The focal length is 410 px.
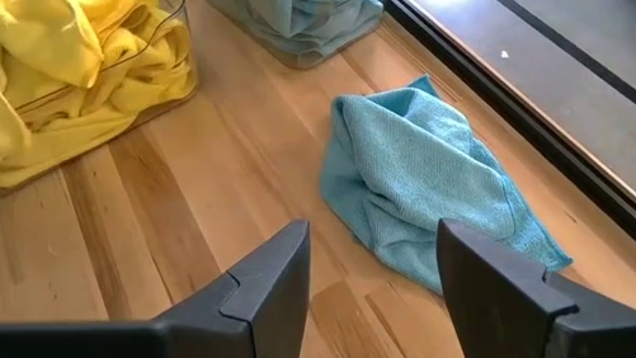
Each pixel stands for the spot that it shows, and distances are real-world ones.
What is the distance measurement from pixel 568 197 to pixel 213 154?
13.40 inches

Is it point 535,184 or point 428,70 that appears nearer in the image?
point 535,184

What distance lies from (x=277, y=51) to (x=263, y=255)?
427mm

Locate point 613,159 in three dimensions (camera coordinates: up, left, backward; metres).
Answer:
(0.071, -1.066, -1.412)

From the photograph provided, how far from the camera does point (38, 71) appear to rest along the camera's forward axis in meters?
0.324

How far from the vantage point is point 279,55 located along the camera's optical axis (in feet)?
1.553

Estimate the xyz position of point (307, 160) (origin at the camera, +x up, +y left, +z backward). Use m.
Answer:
(0.018, 0.009, -0.402)

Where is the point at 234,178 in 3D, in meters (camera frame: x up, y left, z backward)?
(0.001, 0.078, -0.393)

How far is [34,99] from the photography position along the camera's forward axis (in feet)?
1.081

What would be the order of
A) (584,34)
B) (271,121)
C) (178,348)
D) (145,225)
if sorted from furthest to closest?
(584,34)
(271,121)
(145,225)
(178,348)

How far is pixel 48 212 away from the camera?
377 mm

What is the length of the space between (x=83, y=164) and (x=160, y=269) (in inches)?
5.58

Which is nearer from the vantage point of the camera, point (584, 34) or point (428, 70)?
point (428, 70)

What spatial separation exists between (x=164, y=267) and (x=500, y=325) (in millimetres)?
322

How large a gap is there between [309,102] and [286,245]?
14.45 inches

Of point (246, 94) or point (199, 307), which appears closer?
point (199, 307)

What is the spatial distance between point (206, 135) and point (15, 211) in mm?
177

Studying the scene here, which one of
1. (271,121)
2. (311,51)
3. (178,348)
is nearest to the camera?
(178,348)

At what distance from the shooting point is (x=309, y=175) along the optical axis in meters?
0.392

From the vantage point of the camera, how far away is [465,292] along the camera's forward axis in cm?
8.7

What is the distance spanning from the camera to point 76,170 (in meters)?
0.400

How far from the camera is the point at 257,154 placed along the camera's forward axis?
1.336 feet

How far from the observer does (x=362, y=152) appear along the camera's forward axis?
1.124ft
